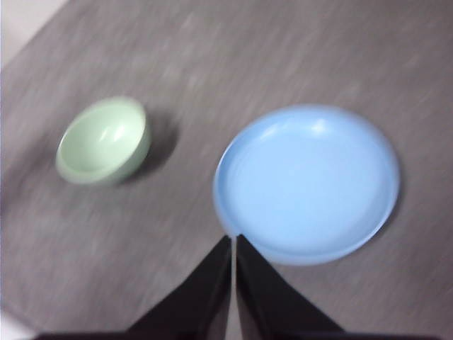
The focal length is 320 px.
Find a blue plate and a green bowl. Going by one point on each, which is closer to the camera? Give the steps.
Blue plate: pixel (307, 178), depth ≈ 38.3 cm
Green bowl: pixel (104, 144), depth ≈ 50.0 cm
Depths: 38.3 < 50.0
Closer to the camera: blue plate
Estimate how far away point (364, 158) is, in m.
0.374
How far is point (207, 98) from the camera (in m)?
0.500
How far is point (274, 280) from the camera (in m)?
0.087
